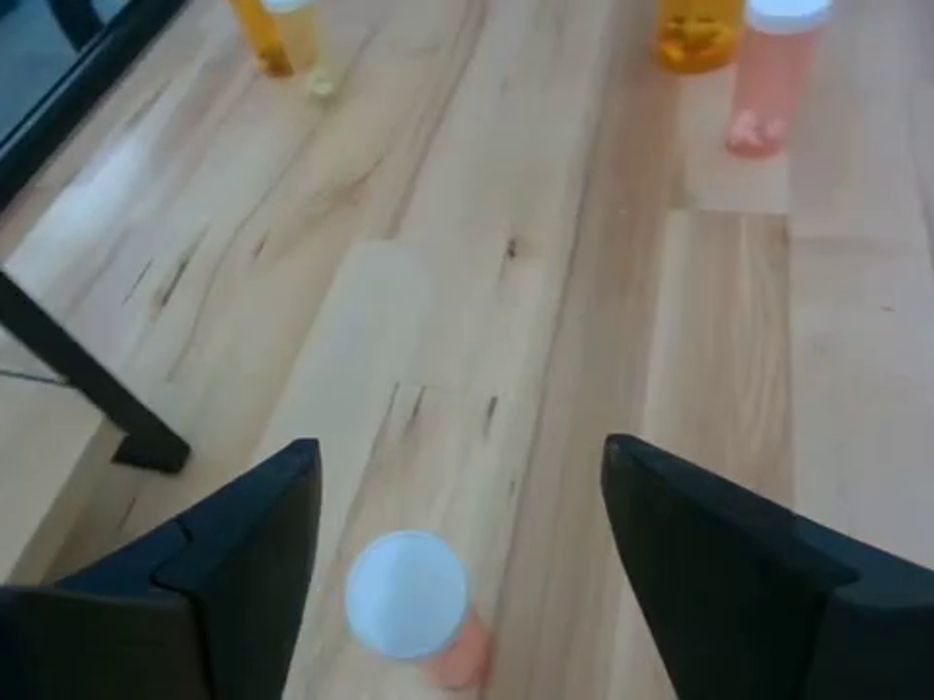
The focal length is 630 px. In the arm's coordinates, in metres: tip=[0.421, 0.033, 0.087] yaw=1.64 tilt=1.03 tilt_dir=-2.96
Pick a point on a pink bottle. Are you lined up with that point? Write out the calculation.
Pink bottle: pixel (771, 90)
Going straight down, the gripper lands at: (502, 618)
Offset right in the image ≈ 0.125 m
Offset up in the image ≈ 0.177 m
Image right, in the arm's axes = (cos(yaw), sin(yaw)) = (cos(1.64), sin(1.64)) = (-0.069, 0.998)
Image up, in the arm's axes = (-sin(yaw), cos(yaw)) = (-0.998, -0.069)
Move = offset right × image right + offset up × image up = 0.125 × (-0.069, 0.998) + 0.177 × (-0.998, -0.069) = (-0.185, 0.113) m
Target = tip + move = (0.421, 0.033) + (-0.185, 0.113) = (0.236, 0.146) m
Distance to move = √((-0.185)² + 0.113²) = 0.217 m
Lined up (within 0.02 m)? 0.217 ≥ 0.02, so no
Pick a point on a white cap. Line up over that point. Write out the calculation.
White cap: pixel (407, 594)
Going straight down, the gripper lands at: (502, 618)
Offset right in the image ≈ -0.016 m
Offset up in the image ≈ -0.011 m, ignoring height (the point only appears above the landing spot because of the viewpoint)
Image right, in the arm's axes = (cos(yaw), sin(yaw)) = (cos(1.64), sin(1.64)) = (-0.069, 0.998)
Image up, in the arm's axes = (-sin(yaw), cos(yaw)) = (-0.998, -0.069)
Move = offset right × image right + offset up × image up = -0.016 × (-0.069, 0.998) + (-0.011) × (-0.998, -0.069) = (0.012, -0.015) m
Target = tip + move = (0.421, 0.033) + (0.012, -0.015) = (0.433, 0.018) m
Distance to move = √(0.012² + (-0.015)²) = 0.019 m
Lined up before the move (within 0.02 m)? 0.019 < 0.02, so yes
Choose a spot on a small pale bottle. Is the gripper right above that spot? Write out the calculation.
Small pale bottle: pixel (300, 32)
Going straight down, the gripper lands at: (502, 618)
Offset right in the image ≈ -0.073 m
Offset up in the image ≈ 0.282 m
Image right, in the arm's axes = (cos(yaw), sin(yaw)) = (cos(1.64), sin(1.64)) = (-0.069, 0.998)
Image up, in the arm's axes = (-sin(yaw), cos(yaw)) = (-0.998, -0.069)
Move = offset right × image right + offset up × image up = -0.073 × (-0.069, 0.998) + 0.282 × (-0.998, -0.069) = (-0.276, -0.092) m
Target = tip + move = (0.421, 0.033) + (-0.276, -0.092) = (0.145, -0.059) m
Distance to move = √((-0.276)² + (-0.092)²) = 0.291 m
Lined up (within 0.02 m)? 0.291 ≥ 0.02, so no
